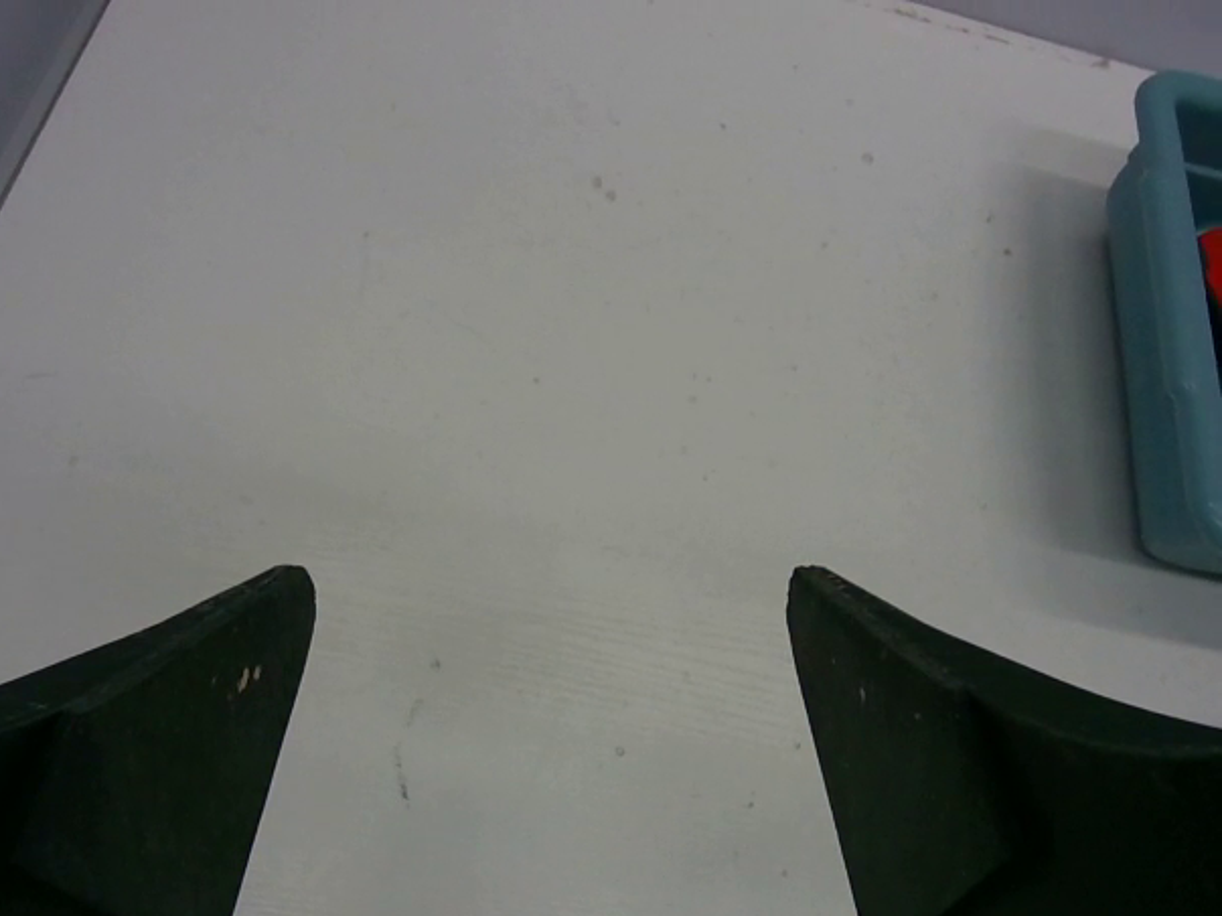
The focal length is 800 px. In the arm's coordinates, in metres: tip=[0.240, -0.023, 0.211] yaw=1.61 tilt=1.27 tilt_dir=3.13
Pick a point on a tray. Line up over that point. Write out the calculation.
Tray: pixel (1166, 365)
Where the gripper would land: (483, 713)
Offset right in the picture ≈ 0.310 m
Offset up in the picture ≈ 0.155 m
Picture right, in the arm's axes = (cos(yaw), sin(yaw)) = (cos(1.61), sin(1.61)) = (-0.039, 0.999)
Picture up, in the arm's axes = (-sin(yaw), cos(yaw)) = (-0.999, -0.039)
Move = offset right · picture right + offset up · picture up = 0.310 · (-0.039, 0.999) + 0.155 · (-0.999, -0.039) = (-0.167, 0.304) m
New position = tip + move = (0.240, -0.023) + (-0.167, 0.304) = (0.073, 0.281) m
Distance to move = √((-0.167)² + 0.304²) = 0.347 m
Lined up already (within 0.02 m)? 0.347 ≥ 0.02, so no
